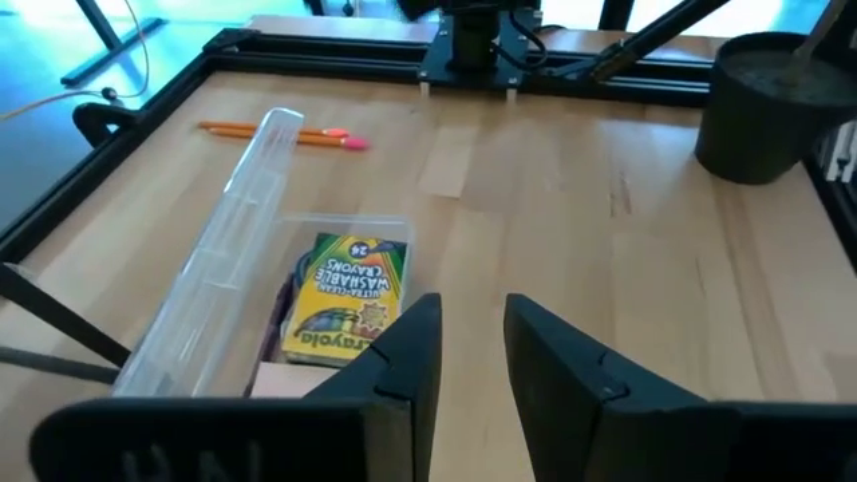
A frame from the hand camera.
Q: The yellow-green crayon box at (350,295): left or right of the hand? Answer in a sentence.
A: Pretty sure it's left.
Q: The plant pot at (769,119): how far above or below the gripper axis, as the wrist camera sees it? Answer in a sentence.
A: Moving 3.2 cm up aligns it.
Q: how far is the yellow-green crayon box at (350,295) in front of gripper along the direction its pointing
Tell me briefly.
A: 17.8 cm ahead.
Q: how much left or right till im lined up with the plant pot at (769,119)
Tell me briefly.
A: Roughly 26.4 cm to the right.
Q: How far forward is the plant pot at (769,119), measured from the fingertips along where the gripper points? Tell me briefly.
A: Roughly 26.9 cm.
